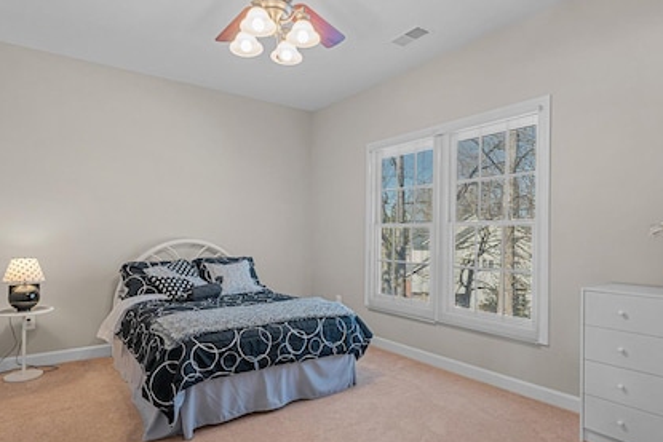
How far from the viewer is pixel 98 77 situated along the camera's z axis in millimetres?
4341

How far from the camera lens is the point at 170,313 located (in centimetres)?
318

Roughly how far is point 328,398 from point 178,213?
2.68 m

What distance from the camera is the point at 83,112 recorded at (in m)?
4.26

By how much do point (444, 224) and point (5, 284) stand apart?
3.94 m

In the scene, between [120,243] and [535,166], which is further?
[120,243]

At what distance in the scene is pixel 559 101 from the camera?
3150 mm

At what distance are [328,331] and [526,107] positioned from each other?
2.24 meters

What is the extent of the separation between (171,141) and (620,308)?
428 centimetres

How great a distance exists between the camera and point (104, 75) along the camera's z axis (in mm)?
4373

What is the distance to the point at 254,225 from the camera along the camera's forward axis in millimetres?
5328

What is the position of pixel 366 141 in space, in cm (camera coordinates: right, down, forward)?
(39, -87, 489)

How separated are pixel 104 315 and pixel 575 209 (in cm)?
423

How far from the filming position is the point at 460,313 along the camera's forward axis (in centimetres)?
384

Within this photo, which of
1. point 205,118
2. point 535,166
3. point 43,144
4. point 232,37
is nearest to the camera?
point 232,37

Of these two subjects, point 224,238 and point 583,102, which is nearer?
point 583,102

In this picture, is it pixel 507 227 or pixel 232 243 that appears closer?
pixel 507 227

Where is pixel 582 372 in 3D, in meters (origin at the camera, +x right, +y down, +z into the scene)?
(1.49, 0.91, 2.57)

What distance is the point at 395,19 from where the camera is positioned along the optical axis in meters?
3.38

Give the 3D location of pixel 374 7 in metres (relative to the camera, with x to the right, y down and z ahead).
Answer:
(0.31, -1.52, 3.19)

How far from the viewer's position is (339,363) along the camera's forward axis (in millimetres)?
3362

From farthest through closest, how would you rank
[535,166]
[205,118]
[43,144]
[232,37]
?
[205,118] → [43,144] → [535,166] → [232,37]

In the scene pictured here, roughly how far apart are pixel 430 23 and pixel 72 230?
368 centimetres
